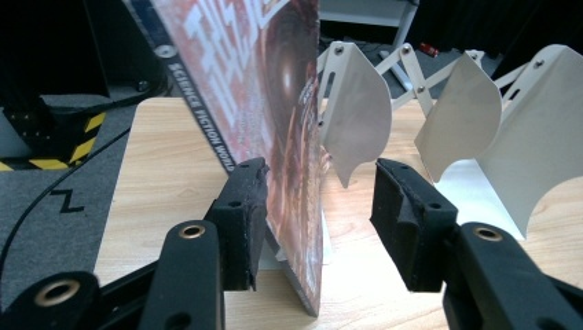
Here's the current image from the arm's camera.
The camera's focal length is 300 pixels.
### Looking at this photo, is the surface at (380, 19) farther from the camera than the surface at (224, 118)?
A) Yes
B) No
A)

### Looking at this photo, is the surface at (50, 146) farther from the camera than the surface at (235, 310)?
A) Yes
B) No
A)

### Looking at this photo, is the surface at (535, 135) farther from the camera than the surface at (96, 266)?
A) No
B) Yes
B)

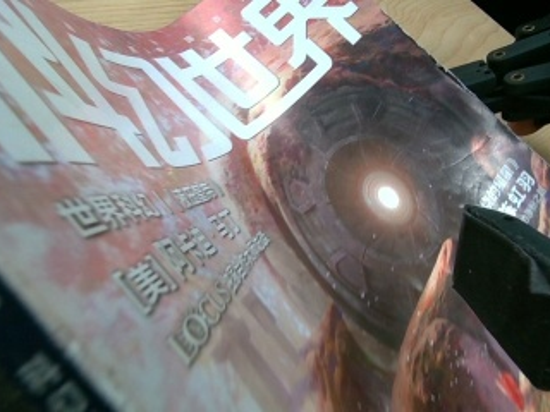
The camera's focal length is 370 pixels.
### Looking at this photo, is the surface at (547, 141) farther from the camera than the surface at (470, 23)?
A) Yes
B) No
B)

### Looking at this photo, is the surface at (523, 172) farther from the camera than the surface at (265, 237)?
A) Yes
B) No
A)

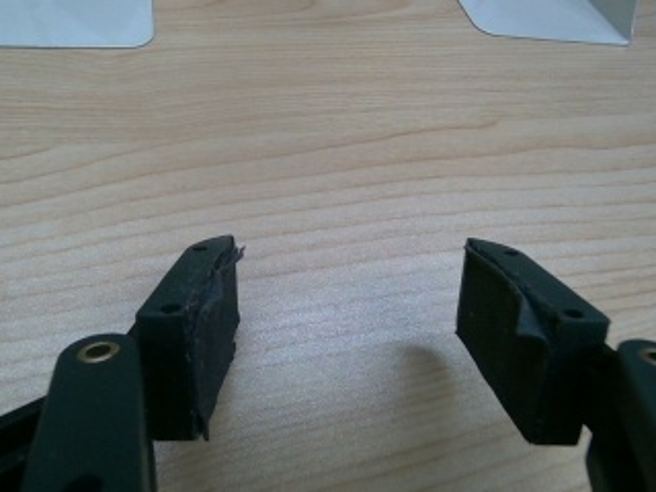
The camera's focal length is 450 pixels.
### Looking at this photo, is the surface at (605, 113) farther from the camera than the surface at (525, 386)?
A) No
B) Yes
B)

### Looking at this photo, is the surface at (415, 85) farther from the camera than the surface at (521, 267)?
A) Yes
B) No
A)

